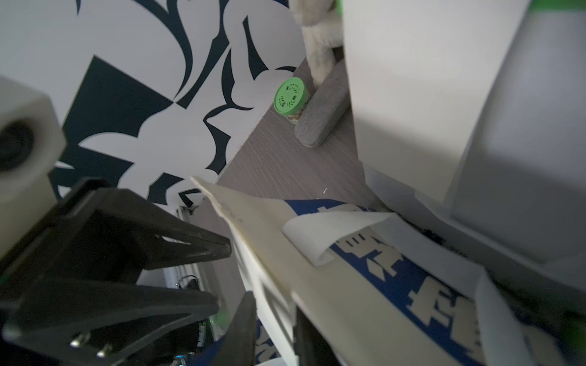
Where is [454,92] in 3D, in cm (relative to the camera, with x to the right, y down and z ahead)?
(5.7, -2.8, 6.8)

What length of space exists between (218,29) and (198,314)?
0.46m

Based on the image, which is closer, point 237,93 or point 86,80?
point 86,80

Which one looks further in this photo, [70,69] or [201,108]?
[201,108]

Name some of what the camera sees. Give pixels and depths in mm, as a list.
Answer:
- green-lidded jar [290,97]: 375 mm

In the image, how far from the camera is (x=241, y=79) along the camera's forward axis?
48.2 cm

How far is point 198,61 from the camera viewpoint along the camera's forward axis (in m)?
0.42

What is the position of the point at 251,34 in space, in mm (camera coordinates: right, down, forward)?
(-65, -294, 432)

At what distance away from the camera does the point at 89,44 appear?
327mm

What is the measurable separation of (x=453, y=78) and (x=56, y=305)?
17.3 centimetres

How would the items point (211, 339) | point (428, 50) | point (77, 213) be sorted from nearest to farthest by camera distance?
point (428, 50) → point (77, 213) → point (211, 339)

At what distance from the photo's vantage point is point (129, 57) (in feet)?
1.18

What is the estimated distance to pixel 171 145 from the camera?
0.50 meters

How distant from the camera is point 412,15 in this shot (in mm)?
61

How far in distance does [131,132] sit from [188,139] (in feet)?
0.37

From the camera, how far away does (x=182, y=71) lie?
41.5cm

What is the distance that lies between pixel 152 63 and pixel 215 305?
0.43 meters

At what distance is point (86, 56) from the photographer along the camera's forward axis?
1.092 feet
